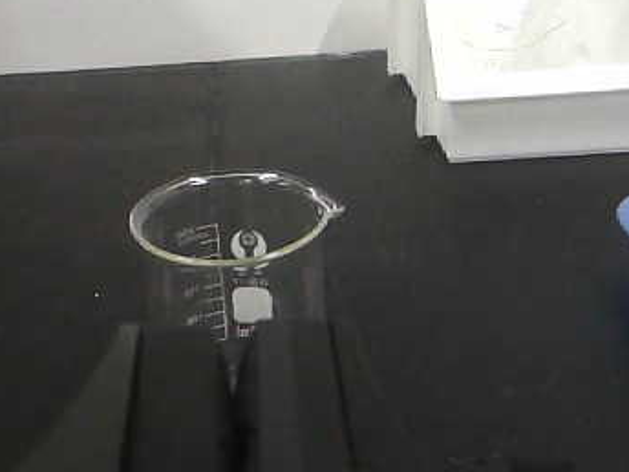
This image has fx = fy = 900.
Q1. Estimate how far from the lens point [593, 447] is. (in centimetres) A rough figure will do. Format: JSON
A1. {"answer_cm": 37}

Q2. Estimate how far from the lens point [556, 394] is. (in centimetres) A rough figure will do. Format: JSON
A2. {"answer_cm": 40}

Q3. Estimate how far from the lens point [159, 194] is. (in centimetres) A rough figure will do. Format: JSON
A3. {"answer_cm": 36}

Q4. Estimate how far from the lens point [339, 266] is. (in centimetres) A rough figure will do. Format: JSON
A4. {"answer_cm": 49}

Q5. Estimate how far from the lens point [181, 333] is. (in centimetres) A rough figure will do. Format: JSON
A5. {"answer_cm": 11}

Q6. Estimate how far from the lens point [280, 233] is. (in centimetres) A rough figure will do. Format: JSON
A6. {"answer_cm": 38}

